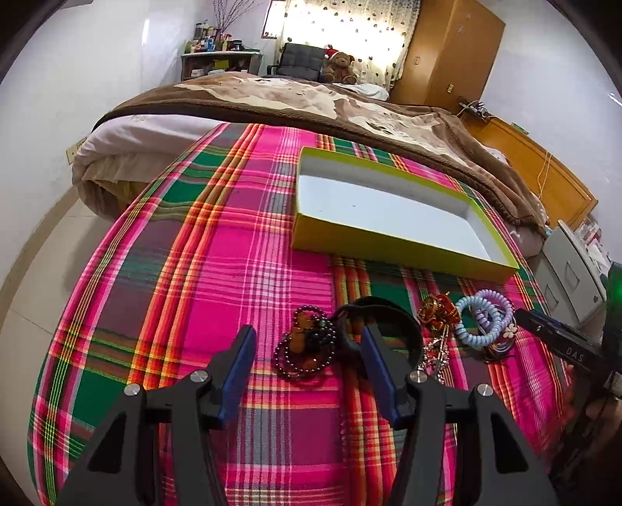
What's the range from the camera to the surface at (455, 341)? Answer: roughly 166 millimeters
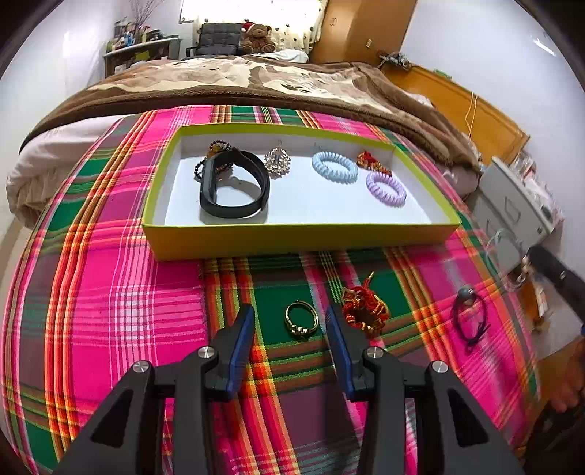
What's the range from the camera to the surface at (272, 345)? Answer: roughly 118 millimeters
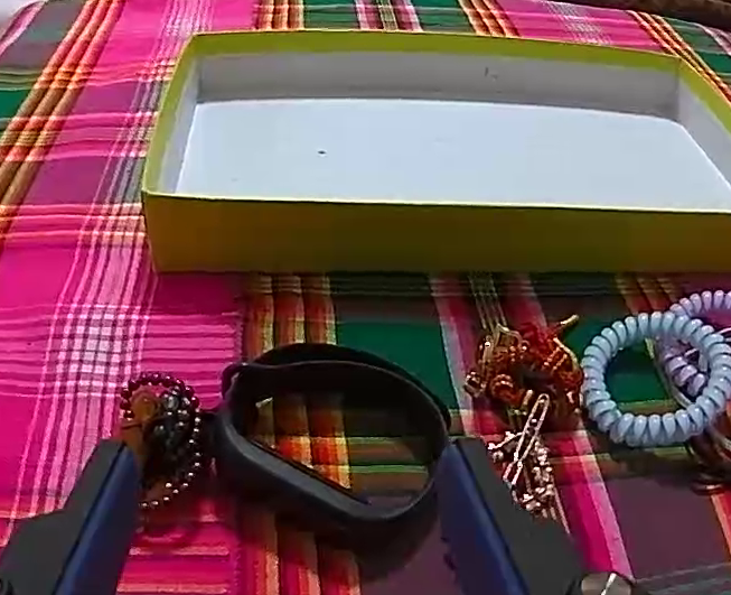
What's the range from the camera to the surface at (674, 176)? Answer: roughly 316 millimeters
